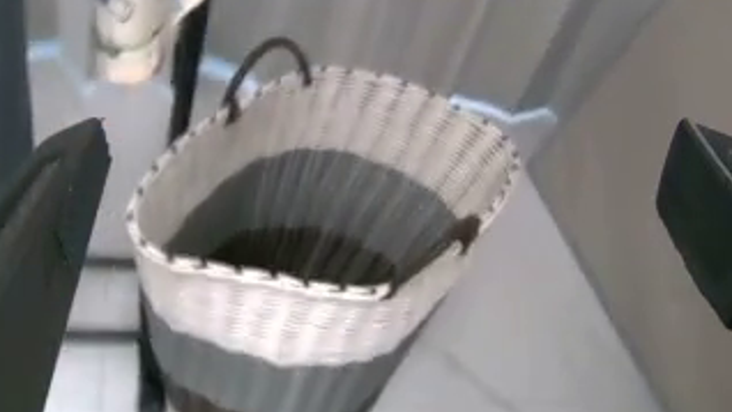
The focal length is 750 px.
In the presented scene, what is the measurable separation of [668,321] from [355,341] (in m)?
0.810

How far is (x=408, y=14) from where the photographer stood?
5.277 ft

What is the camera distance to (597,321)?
4.802ft

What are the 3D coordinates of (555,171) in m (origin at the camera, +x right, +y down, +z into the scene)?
(0.432, -0.082, 1.707)

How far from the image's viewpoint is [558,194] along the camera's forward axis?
5.548 feet

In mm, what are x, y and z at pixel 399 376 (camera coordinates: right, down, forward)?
(53, 275, 1223)

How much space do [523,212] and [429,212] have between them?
1.808 feet

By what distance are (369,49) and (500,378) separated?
0.776 m

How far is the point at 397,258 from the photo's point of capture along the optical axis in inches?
44.82

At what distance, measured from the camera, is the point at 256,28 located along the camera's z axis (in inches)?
60.12

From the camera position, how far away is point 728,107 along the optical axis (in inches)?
52.43

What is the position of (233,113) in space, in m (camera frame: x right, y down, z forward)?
(-0.160, -0.112, 0.883)

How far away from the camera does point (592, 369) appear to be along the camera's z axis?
1.371 m

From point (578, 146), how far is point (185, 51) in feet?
3.475

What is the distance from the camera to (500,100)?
1.880 m

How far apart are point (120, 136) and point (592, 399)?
3.250 feet

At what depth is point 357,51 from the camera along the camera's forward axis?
1652mm

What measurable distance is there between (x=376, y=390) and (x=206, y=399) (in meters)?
0.217
